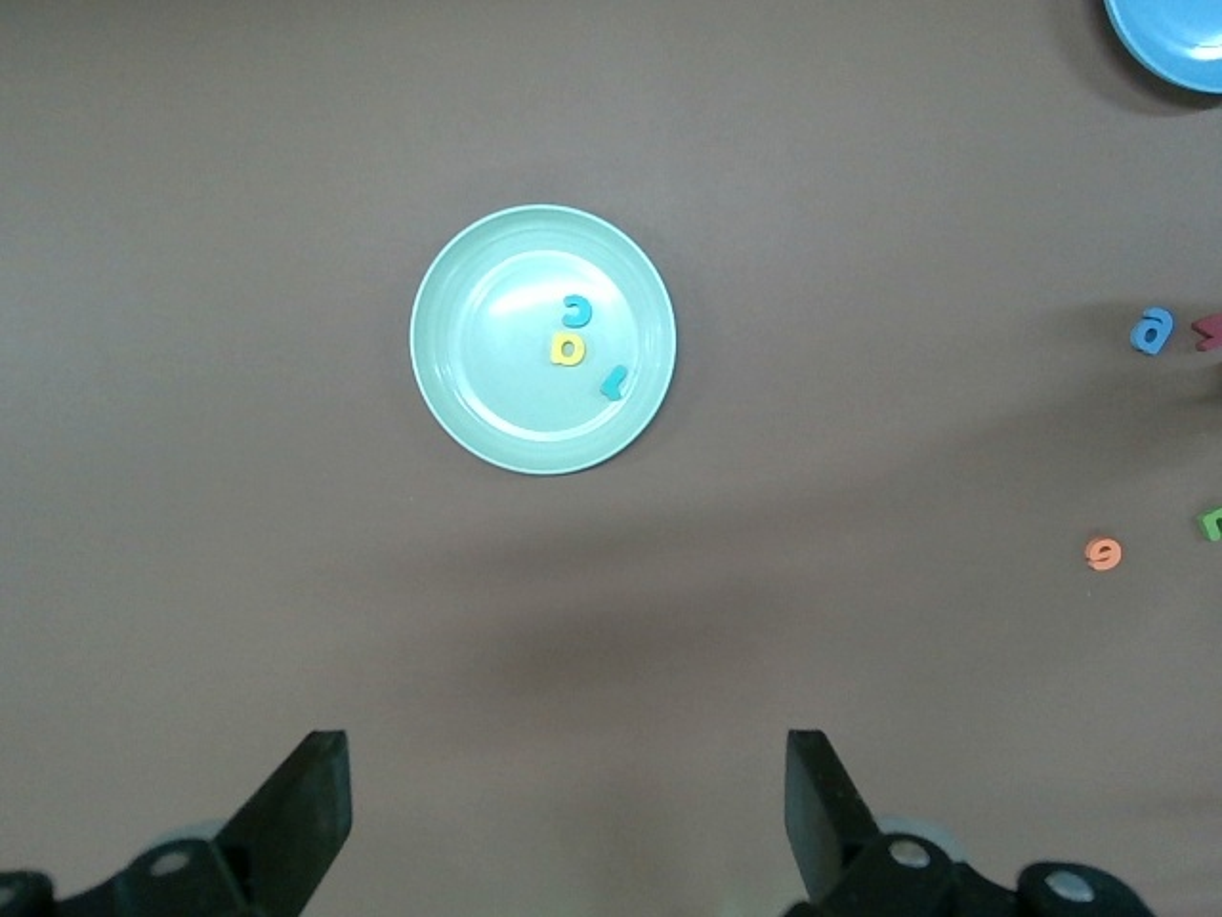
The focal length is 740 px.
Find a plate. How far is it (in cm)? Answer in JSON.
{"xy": [541, 342], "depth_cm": 56.6}
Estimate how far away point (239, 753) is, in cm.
61.9
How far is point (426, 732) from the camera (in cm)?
61.7
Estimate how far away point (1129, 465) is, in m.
0.589
